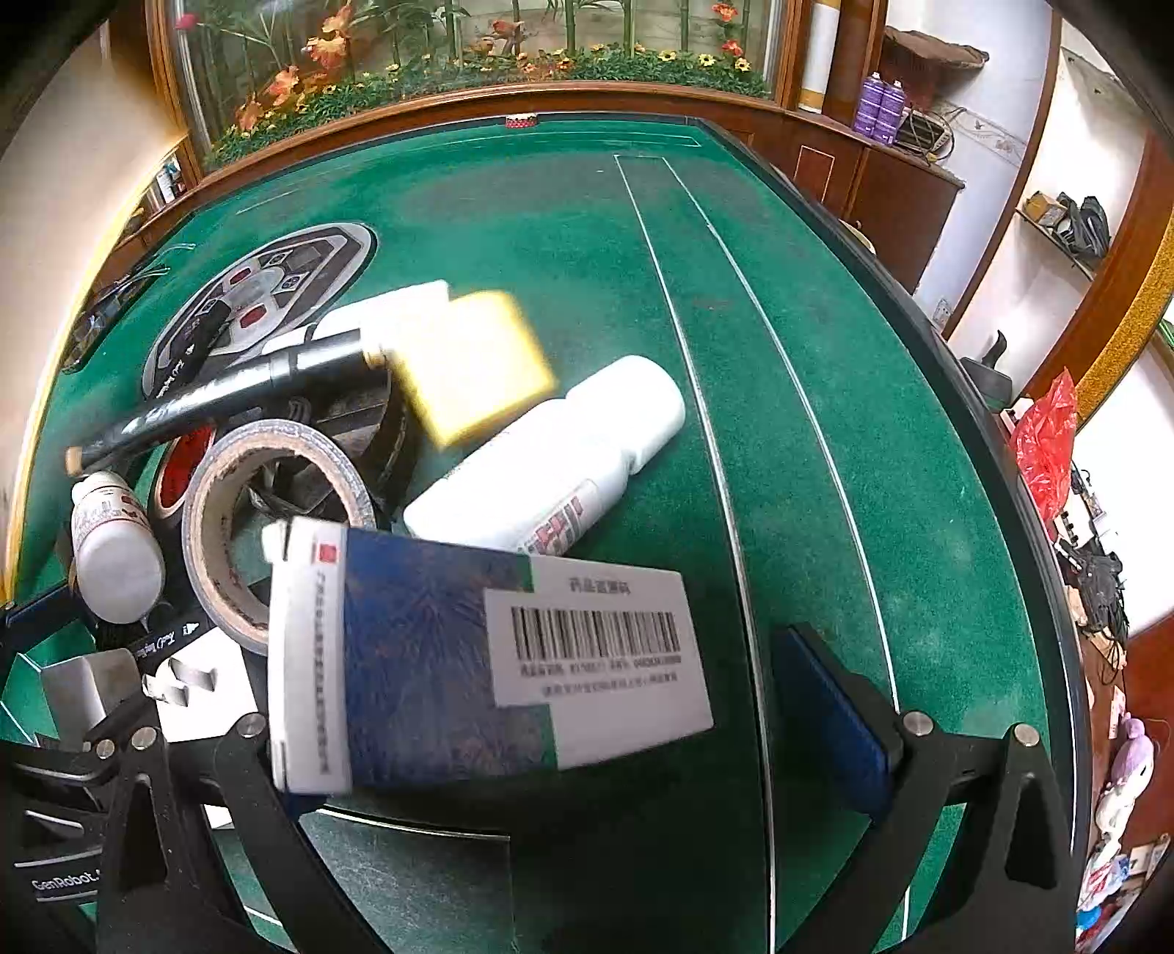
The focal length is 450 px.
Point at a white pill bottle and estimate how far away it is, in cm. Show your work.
Location: (527, 492)
Edge pixels: (516, 421), (593, 524)
Size in pixels = sqrt((593 - 516)^2 + (524 - 421)^2) = 129 px
Actual size ≈ 3.2 cm
Depth = focal length * actual size / size in pixels = 450 * 3.2 / 129 = 11.2 cm
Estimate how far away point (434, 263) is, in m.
0.214
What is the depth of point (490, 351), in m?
0.138
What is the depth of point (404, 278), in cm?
20.7
